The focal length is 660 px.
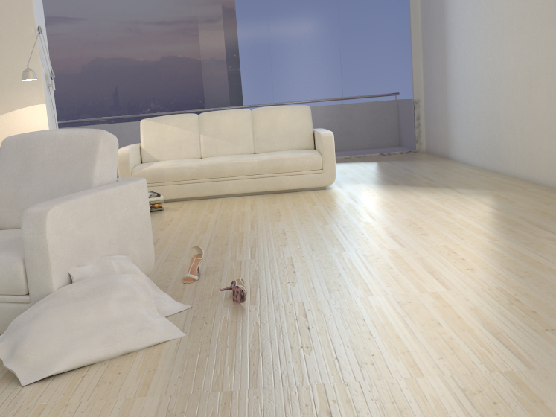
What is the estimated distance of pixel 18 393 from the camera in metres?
2.19

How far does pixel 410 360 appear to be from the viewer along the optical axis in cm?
228

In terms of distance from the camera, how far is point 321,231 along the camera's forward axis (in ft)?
14.9

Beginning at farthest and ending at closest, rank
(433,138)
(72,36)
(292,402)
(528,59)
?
1. (72,36)
2. (433,138)
3. (528,59)
4. (292,402)

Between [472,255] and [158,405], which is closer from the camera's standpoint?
[158,405]

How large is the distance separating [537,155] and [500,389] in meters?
4.34

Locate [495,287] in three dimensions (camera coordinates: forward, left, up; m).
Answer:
(3.04, -0.98, -0.35)

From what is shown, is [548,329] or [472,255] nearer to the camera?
[548,329]

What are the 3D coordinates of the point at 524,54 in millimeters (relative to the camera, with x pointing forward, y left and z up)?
(6041, -2191, 1370)

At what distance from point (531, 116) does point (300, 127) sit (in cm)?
228

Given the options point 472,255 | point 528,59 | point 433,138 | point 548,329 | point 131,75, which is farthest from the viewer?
point 131,75

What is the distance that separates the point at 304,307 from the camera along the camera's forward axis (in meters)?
2.93

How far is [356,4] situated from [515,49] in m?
3.65

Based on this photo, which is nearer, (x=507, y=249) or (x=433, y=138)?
(x=507, y=249)

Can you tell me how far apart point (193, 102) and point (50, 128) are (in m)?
8.97

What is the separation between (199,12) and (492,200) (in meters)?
5.62

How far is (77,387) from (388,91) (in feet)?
26.5

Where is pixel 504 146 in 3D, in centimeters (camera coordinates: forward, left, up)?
(669, -223, 61)

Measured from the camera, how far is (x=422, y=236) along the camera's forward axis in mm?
4190

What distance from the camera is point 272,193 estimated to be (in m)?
6.60

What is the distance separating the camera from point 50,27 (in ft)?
43.6

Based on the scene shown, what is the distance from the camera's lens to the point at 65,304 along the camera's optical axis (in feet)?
8.18

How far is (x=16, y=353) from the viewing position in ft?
7.62
